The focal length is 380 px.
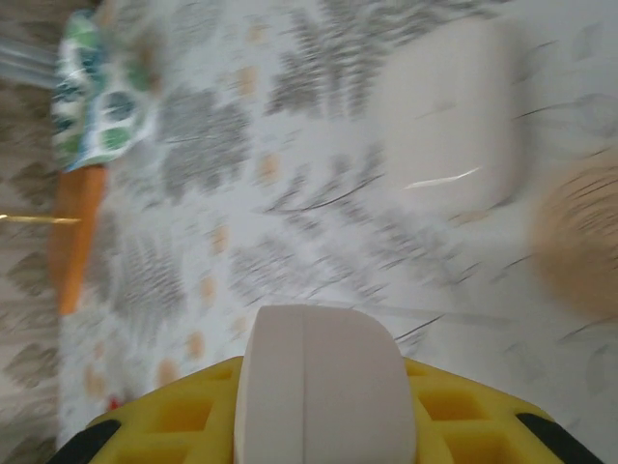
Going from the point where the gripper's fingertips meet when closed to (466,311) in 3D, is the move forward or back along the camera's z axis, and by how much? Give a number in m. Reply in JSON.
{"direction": "forward", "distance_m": 0.034}

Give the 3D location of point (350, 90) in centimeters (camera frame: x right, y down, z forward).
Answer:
(1.7, -6.2, 16.5)

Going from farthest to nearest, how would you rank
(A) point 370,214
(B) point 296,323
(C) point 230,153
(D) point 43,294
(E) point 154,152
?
(D) point 43,294 > (E) point 154,152 > (C) point 230,153 > (A) point 370,214 > (B) point 296,323

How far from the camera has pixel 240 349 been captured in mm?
220

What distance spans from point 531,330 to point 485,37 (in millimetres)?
87

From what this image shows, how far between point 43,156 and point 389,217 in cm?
65.3

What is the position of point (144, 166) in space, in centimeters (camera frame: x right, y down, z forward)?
(-14.6, -5.7, 32.8)

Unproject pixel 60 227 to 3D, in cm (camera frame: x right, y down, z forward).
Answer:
(-32.0, -0.5, 47.4)

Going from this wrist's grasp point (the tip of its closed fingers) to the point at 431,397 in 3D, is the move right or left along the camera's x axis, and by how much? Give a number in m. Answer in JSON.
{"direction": "right", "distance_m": 0.021}

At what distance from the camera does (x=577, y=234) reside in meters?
0.105

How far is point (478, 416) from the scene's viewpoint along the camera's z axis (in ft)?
0.207

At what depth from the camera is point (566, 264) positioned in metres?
0.107

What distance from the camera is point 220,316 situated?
0.774 ft

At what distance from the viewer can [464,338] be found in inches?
5.02

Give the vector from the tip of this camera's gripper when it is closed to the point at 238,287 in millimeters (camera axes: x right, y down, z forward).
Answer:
(-45, -3, 130)

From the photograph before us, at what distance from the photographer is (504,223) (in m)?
0.119

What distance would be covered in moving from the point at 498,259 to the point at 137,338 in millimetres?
312

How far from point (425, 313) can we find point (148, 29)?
13.30 inches

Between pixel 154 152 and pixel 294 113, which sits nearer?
pixel 294 113

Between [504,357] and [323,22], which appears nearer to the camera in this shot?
[504,357]

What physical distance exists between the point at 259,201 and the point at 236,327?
7.6 centimetres

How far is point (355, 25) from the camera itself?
0.537 feet

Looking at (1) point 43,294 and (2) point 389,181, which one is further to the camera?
(1) point 43,294

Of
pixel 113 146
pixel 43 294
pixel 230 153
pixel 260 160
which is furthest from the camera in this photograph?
pixel 43 294

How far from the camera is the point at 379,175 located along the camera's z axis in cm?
15.4

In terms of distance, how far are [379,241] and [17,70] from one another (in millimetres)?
675

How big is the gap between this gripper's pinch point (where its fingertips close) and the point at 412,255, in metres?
0.067
